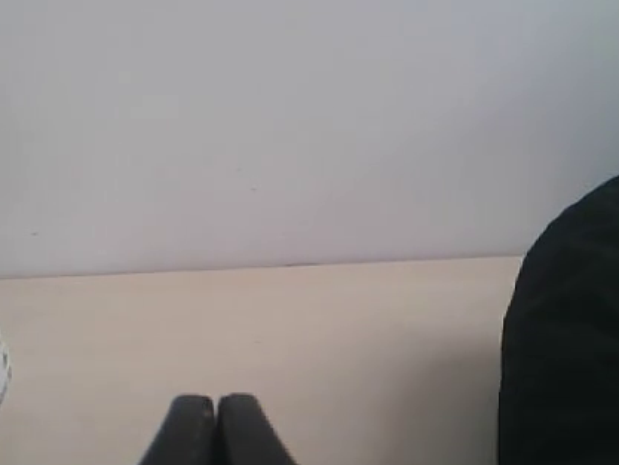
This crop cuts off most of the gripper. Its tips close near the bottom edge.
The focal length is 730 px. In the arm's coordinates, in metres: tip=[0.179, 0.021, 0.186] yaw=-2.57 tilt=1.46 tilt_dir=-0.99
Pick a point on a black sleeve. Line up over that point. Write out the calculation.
Black sleeve: pixel (598, 407)
Where the gripper would land: below the image
Gap right in the image ~ 0.155 m
Gap up in the image ~ 0.149 m
Image right, in the arm's axes = (cos(yaw), sin(yaw)) = (cos(-2.57), sin(-2.57)) = (-0.841, -0.541)
Image up, in the arm's axes = (-sin(yaw), cos(yaw)) = (0.541, -0.841)
Move = gap right * image right + gap up * image up = 0.155 * (-0.841, -0.541) + 0.149 * (0.541, -0.841) = (-0.050, -0.209) m
New position = tip + move = (0.179, 0.021) + (-0.050, -0.209) = (0.129, -0.188) m
Length of the move = sqrt((-0.050)**2 + (-0.209)**2) = 0.215 m
Already lined up (within 0.02 m)? 0.215 >= 0.02, so no
